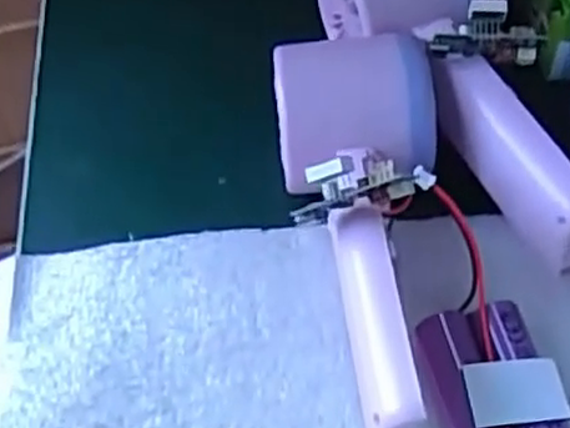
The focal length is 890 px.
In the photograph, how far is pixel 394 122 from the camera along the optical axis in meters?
0.331

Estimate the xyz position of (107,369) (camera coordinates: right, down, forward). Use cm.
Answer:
(-5.8, 5.2, 29.8)

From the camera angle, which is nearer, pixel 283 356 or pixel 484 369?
pixel 484 369

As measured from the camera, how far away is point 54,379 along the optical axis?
0.299m

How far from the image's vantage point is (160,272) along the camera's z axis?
320 millimetres

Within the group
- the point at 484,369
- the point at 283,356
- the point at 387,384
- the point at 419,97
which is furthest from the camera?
the point at 419,97

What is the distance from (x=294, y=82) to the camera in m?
0.330

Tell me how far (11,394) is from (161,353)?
4.9 cm

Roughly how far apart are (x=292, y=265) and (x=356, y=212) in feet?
0.171

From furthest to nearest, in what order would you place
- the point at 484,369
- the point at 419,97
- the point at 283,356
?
the point at 419,97
the point at 283,356
the point at 484,369

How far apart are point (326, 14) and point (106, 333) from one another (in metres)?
0.162

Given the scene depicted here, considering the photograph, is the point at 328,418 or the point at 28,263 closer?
the point at 328,418

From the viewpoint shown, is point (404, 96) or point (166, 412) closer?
point (166, 412)

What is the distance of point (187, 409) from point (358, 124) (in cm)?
12.1

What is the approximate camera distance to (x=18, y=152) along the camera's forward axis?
2.333 ft

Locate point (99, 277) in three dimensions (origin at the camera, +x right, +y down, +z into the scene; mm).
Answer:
(-65, 23, 321)

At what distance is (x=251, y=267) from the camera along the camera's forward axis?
31.7cm

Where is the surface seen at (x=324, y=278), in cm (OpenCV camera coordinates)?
(1.4, 2.3, 31.3)

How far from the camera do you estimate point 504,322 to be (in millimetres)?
283

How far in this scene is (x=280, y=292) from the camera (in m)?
0.311

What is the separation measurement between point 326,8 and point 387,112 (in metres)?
0.069

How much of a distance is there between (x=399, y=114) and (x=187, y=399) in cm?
12.9

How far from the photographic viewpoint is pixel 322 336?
297 mm
